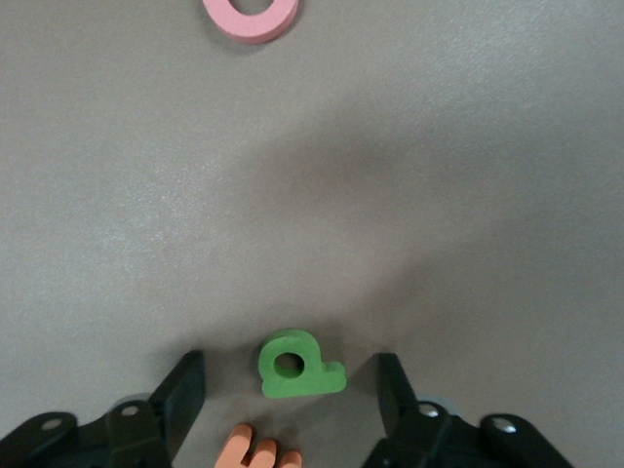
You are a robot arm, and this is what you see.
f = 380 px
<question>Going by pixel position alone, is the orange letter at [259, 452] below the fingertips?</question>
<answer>Yes</answer>
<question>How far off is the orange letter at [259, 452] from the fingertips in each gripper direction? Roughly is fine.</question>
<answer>1 cm to the left; 2 cm down; 2 cm back</answer>
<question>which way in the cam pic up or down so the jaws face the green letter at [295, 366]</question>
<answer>Up</answer>
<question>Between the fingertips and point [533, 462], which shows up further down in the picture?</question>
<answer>Point [533, 462]</answer>
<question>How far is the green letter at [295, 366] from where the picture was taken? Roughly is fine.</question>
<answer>15 cm</answer>
